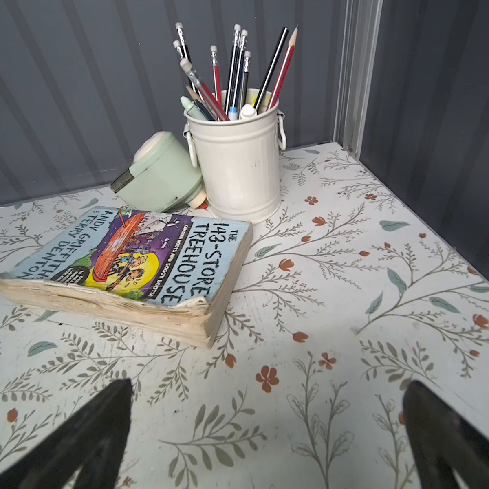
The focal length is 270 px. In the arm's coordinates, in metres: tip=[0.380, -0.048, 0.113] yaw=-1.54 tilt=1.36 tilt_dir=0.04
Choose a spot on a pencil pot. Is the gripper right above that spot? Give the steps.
Pencil pot: pixel (238, 170)
Where the gripper would land: (279, 480)
Gap right in the picture ≈ -0.035 m
Gap up in the picture ≈ 0.222 m
Picture right, in the arm's axes = (cos(yaw), sin(yaw)) = (cos(-1.54), sin(-1.54)) = (0.031, -1.000)
Picture up, in the arm's axes = (-sin(yaw), cos(yaw)) = (1.000, 0.031)
Move = gap right * picture right + gap up * picture up = -0.035 * (0.031, -1.000) + 0.222 * (1.000, 0.031) = (0.221, 0.042) m
Goal = tip + move = (0.380, -0.048) + (0.221, 0.042) = (0.601, -0.006) m
Distance to move = sqrt(0.221^2 + 0.042^2) = 0.225 m
Lined up (within 0.02 m)? 0.225 >= 0.02, so no
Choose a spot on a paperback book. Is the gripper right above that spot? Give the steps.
Paperback book: pixel (127, 261)
Where the gripper would land: (279, 480)
Gap right in the picture ≈ -0.135 m
Gap up in the picture ≈ 0.141 m
Picture right, in the arm's axes = (cos(yaw), sin(yaw)) = (cos(-1.54), sin(-1.54)) = (0.031, -1.000)
Picture up, in the arm's axes = (-sin(yaw), cos(yaw)) = (1.000, 0.031)
Move = gap right * picture right + gap up * picture up = -0.135 * (0.031, -1.000) + 0.141 * (1.000, 0.031) = (0.137, 0.139) m
Goal = tip + move = (0.380, -0.048) + (0.137, 0.139) = (0.517, 0.091) m
Distance to move = sqrt(0.137^2 + 0.139^2) = 0.195 m
Lined up (within 0.02 m)? 0.195 >= 0.02, so no
